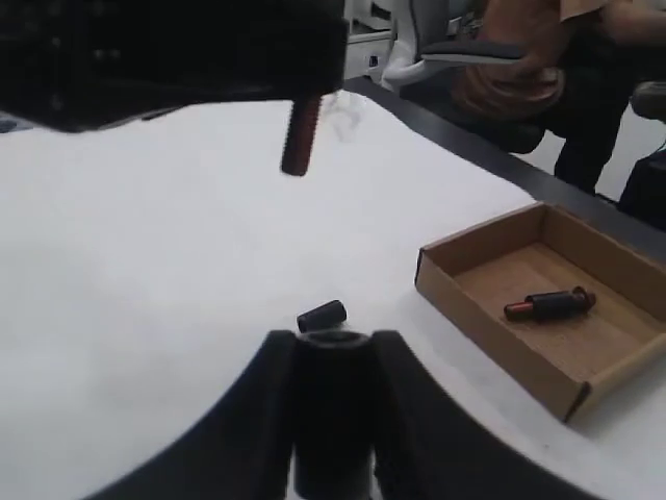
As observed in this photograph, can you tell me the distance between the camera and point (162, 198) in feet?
1.70

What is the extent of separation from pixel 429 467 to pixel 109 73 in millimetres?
131

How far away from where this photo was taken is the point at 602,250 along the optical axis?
0.44m

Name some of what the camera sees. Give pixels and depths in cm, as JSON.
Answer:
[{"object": "black sleeve", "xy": [333, 411], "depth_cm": 10.6}]

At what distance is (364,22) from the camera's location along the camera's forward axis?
345.2 cm

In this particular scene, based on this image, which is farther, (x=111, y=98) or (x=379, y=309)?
(x=379, y=309)

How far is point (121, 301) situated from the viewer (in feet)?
1.30

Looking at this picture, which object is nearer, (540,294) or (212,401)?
(212,401)

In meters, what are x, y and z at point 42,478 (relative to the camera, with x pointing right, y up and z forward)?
(-0.162, -0.138, 0.282)

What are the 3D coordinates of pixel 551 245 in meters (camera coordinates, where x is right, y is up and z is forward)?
(0.203, -0.017, 0.482)

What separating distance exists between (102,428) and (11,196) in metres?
0.30

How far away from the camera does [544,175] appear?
609 millimetres

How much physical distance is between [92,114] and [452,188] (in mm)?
470

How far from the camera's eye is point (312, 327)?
369 millimetres

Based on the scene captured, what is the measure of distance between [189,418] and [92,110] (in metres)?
0.23

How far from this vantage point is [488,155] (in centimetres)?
64.4

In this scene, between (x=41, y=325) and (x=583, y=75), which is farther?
(x=583, y=75)

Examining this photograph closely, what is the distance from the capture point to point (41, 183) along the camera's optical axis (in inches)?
20.73
